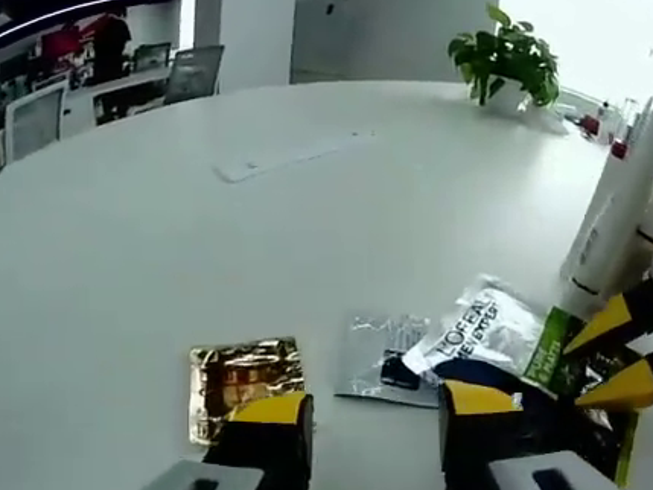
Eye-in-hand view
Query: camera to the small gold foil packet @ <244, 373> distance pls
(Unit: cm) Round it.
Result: Approximately 16 centimetres.
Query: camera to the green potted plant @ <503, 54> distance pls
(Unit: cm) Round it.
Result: Approximately 71 centimetres.
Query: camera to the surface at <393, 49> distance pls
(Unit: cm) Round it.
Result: Approximately 248 centimetres.
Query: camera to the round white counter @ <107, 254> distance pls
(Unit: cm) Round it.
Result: Approximately 24 centimetres.
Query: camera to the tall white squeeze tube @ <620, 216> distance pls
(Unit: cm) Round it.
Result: Approximately 14 centimetres.
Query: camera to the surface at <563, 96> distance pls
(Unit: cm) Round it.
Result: Approximately 163 centimetres.
